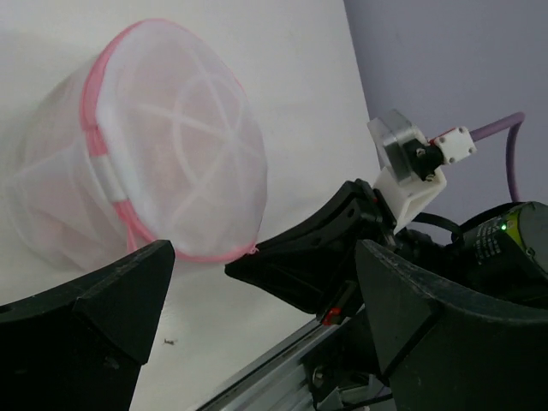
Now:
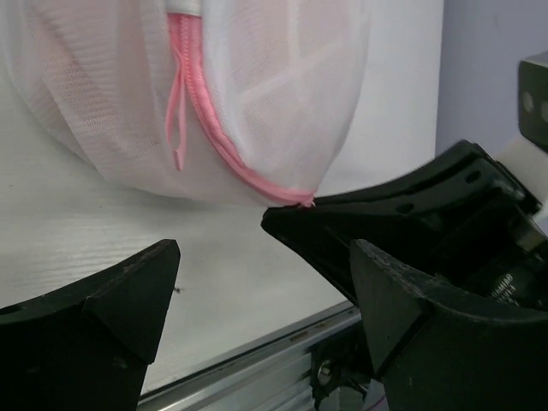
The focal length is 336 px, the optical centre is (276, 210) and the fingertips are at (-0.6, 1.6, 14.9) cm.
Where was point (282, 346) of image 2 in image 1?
[278, 362]
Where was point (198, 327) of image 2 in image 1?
[194, 367]
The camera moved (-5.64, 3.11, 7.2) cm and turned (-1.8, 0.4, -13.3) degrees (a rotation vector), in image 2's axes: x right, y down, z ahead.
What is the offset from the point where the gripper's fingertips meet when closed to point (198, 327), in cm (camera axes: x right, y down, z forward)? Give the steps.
Same point in image 1: (194, 367)
Lens distortion: small
With the camera's turn undone = (194, 367) rotated by (1.8, -0.4, 13.3) degrees = (160, 332)
Disparity in x = 160 - 198 = -38 px
Pixels from centre = 160 - 276 = -116 px
Depth = (focal length × move right - pixels from centre × move ahead) / disparity = (336 × (-5.64) - (-116) × 7.2) / (-38) = (-1895.04 - (-835.2)) / (-38) = -1059.84 / (-38) = 27.9 cm
Right of the camera = (x - centre x) × depth / focal length = (198 - 276) × 27.9 / 336 = -6.5 cm
Down from the camera = (y - centre y) × depth / focal length = (327 - 210) × 27.9 / 336 = 9.7 cm
Offset = (right, down, depth) - fingertips = (-6.5, 9.7, 27.9) - (-0.6, 1.6, 14.9) = (-5.9, 8.1, 13.0) cm
If I closed now, would that point be between the fingertips? no
